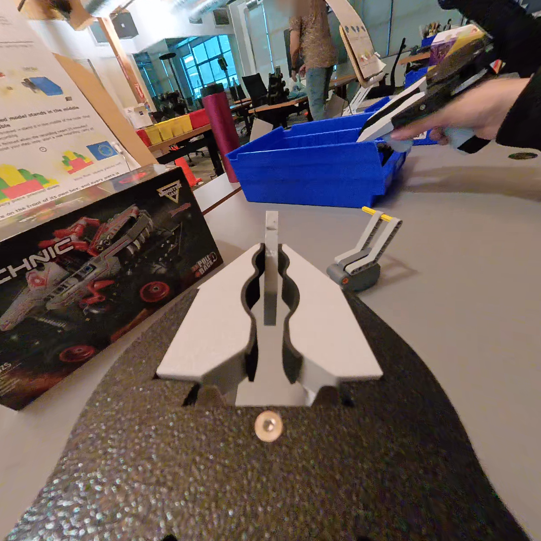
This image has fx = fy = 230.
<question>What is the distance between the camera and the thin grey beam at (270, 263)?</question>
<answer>about 13.2 centimeters</answer>
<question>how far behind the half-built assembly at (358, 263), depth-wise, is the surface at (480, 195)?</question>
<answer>about 10.9 centimeters</answer>
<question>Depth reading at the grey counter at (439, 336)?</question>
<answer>about 18.6 centimeters</answer>
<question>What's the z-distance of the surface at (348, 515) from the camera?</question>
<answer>about 3.9 centimeters</answer>
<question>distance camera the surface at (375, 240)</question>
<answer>about 30.2 centimeters</answer>
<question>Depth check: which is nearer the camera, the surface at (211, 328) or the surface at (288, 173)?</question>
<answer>the surface at (211, 328)</answer>
